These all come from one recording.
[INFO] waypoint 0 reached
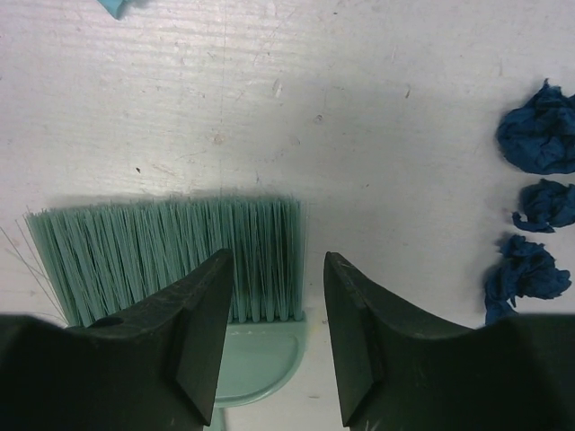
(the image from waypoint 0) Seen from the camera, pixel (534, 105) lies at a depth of 14.0 cm.
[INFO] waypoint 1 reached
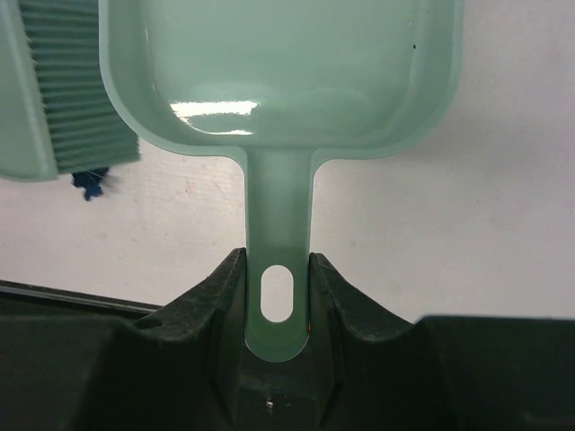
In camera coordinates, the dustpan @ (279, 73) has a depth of 14.5 cm.
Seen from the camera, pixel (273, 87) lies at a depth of 14.7 cm.
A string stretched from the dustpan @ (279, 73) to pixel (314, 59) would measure 1.5 cm.
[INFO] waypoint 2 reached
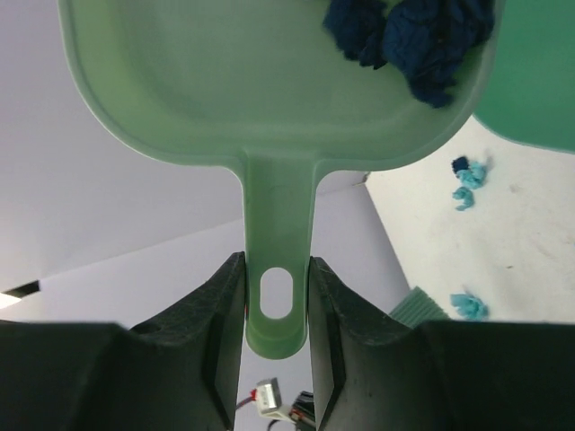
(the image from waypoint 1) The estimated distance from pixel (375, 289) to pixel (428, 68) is 21.1 cm.
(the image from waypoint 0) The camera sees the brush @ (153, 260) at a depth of 16.6 cm.
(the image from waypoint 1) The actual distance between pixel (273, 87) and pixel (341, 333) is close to 11.1 cm.
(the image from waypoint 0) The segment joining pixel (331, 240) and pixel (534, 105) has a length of 9.9 cm.
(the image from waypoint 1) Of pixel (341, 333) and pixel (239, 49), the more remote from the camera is pixel (239, 49).
